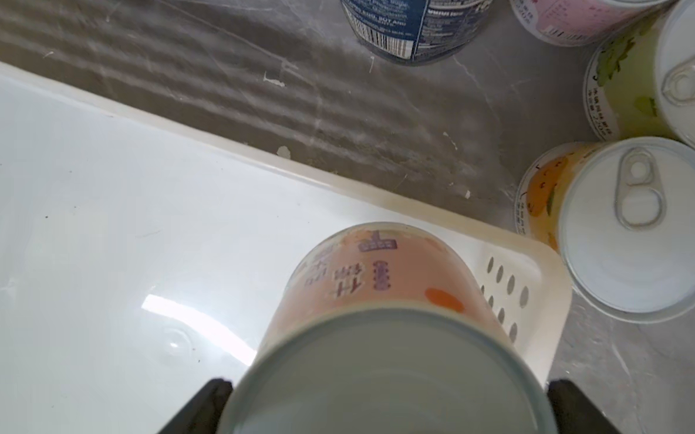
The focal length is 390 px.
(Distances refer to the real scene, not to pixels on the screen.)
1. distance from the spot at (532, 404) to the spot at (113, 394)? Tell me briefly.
Looks like 26.2 centimeters.
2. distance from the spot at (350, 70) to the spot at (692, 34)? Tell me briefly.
Looks like 16.3 centimeters.
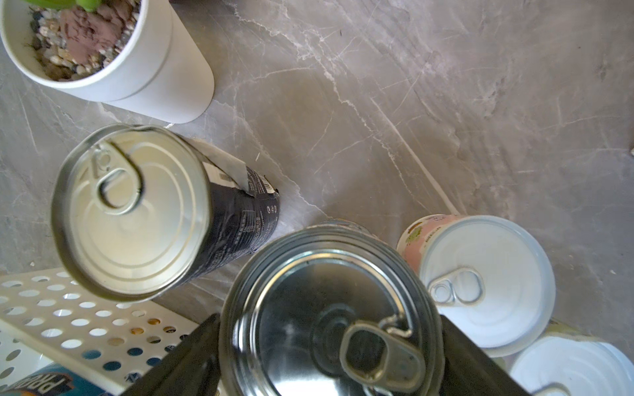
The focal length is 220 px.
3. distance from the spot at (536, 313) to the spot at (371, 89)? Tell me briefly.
Looks like 18.9 centimeters.
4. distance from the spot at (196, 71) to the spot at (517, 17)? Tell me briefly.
Looks like 28.2 centimeters.
